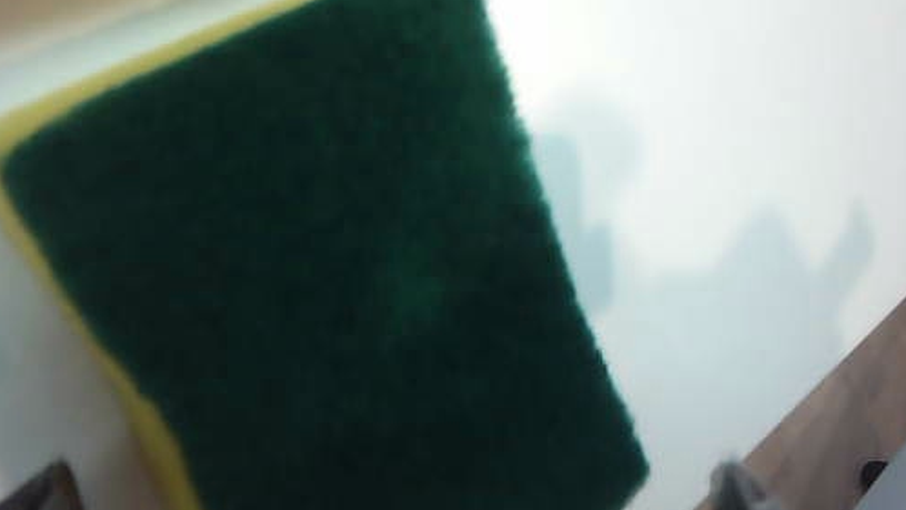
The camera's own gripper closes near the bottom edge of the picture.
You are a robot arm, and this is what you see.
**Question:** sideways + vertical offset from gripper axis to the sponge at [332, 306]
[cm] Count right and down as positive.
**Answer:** (-1, -1)

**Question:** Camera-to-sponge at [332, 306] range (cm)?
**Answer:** 11

